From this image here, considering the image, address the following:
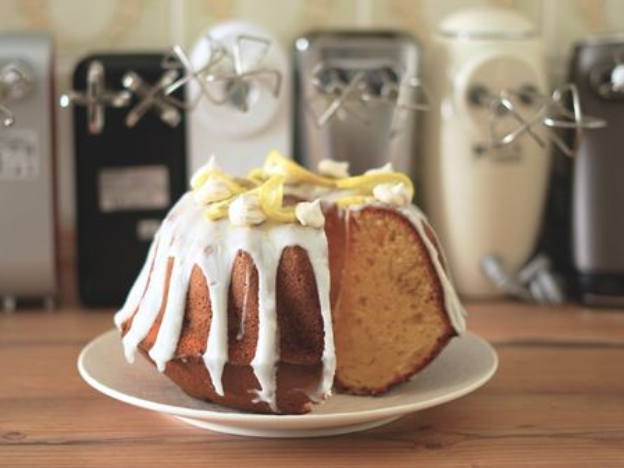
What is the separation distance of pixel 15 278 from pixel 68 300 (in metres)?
0.09

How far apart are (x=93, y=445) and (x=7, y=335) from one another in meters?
0.36

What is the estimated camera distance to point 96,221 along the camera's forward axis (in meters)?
1.21

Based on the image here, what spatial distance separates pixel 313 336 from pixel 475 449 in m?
0.14

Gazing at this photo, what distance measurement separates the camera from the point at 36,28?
1.40m

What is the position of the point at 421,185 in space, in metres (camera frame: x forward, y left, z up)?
(1.34, -0.13, 0.06)

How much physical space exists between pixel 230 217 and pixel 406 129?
489 millimetres

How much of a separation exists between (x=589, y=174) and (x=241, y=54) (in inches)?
16.6

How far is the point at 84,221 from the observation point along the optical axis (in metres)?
1.21

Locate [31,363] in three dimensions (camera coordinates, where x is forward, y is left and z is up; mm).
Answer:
(1012, 247, -114)

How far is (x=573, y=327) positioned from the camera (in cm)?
117

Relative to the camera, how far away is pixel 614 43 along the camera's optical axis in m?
1.20

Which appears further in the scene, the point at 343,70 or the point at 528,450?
the point at 343,70

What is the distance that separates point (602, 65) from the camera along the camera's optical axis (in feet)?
3.96

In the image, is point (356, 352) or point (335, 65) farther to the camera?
point (335, 65)

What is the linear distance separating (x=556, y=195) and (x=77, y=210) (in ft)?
1.83

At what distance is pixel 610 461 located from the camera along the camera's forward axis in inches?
30.1

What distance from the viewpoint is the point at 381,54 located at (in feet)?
4.07

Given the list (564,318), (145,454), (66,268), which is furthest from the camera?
(66,268)

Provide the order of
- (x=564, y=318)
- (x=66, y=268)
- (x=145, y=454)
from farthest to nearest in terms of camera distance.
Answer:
1. (x=66, y=268)
2. (x=564, y=318)
3. (x=145, y=454)

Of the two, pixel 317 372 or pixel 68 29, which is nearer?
pixel 317 372

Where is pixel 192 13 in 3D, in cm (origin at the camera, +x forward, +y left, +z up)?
(141, 15, 27)

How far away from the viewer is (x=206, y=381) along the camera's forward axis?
2.58 feet
